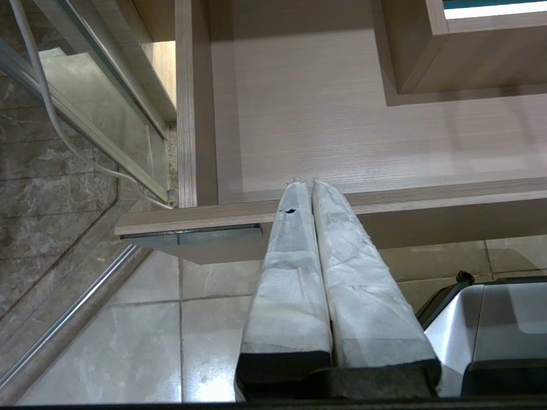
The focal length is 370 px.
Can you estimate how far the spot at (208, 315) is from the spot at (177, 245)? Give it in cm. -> It comes to 43.0 cm.
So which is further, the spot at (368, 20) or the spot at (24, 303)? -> The spot at (24, 303) is deeper.
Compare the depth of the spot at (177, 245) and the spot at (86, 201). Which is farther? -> The spot at (86, 201), I'd say.
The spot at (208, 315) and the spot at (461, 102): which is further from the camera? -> Looks like the spot at (208, 315).
